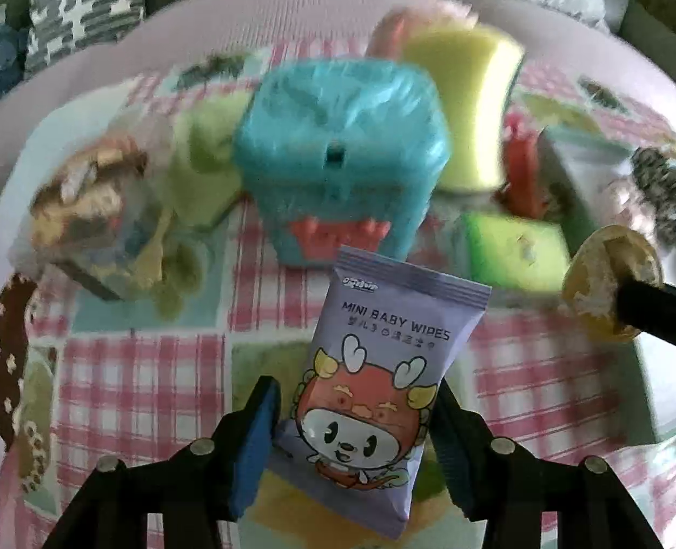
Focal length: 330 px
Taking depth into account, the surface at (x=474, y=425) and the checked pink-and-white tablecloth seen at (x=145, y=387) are 6.2 in apart.
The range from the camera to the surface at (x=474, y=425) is 3.2 in.
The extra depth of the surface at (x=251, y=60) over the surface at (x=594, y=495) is 9.7 in.
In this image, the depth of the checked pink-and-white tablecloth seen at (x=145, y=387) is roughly 5.8 in.
